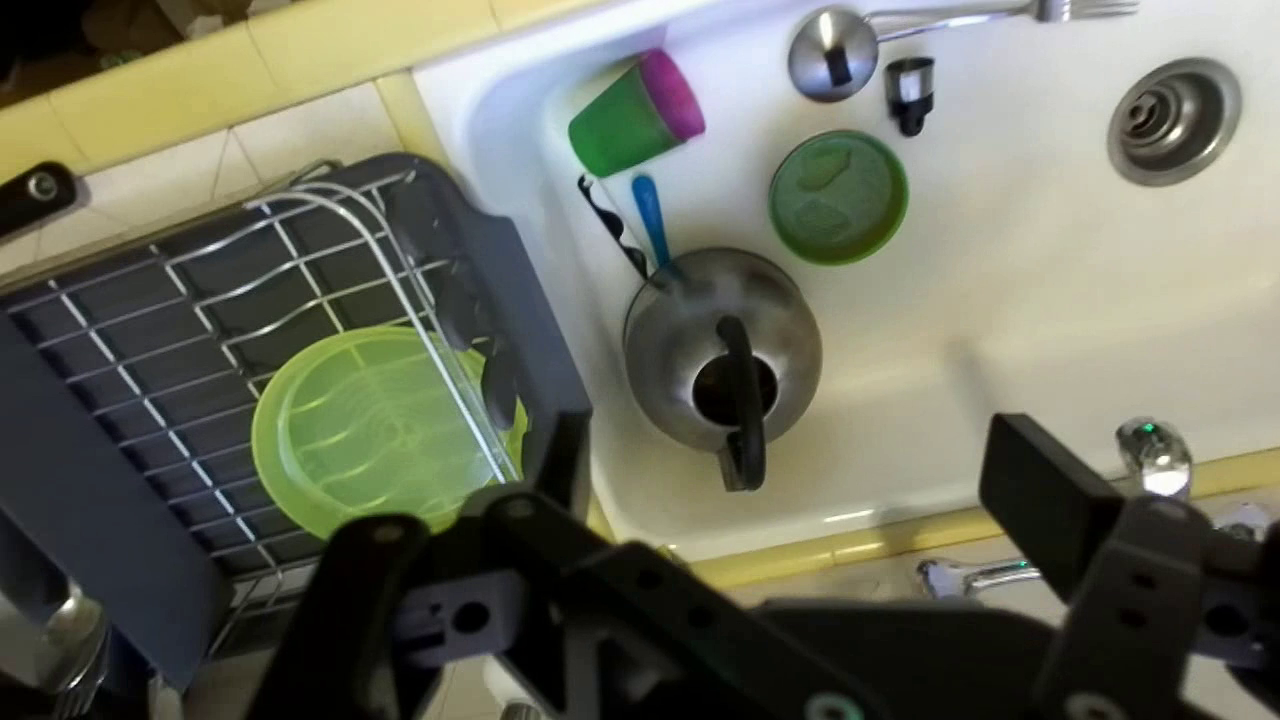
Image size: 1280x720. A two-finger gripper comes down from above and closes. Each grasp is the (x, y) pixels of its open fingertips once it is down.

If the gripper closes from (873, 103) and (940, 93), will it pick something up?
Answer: Yes

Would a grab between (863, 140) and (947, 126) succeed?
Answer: No

